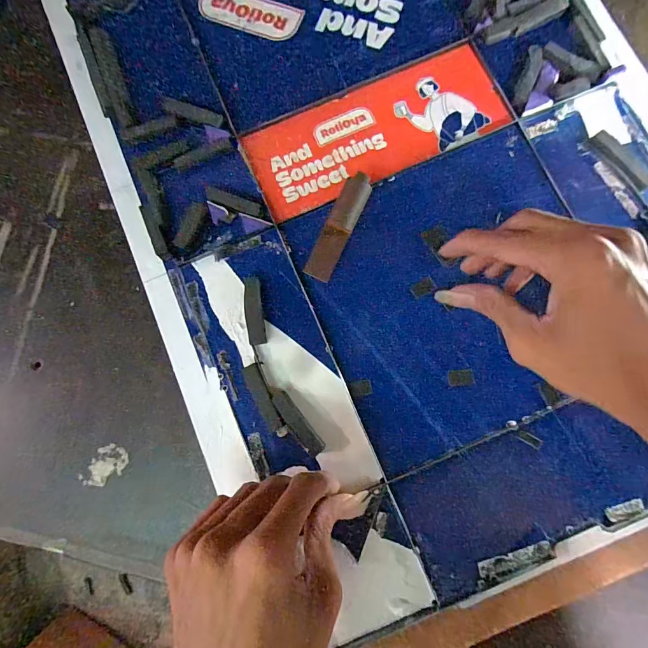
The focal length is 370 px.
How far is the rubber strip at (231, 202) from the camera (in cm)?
28.0
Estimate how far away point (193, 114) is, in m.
0.288
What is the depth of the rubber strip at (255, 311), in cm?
27.1
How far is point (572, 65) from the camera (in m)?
0.279
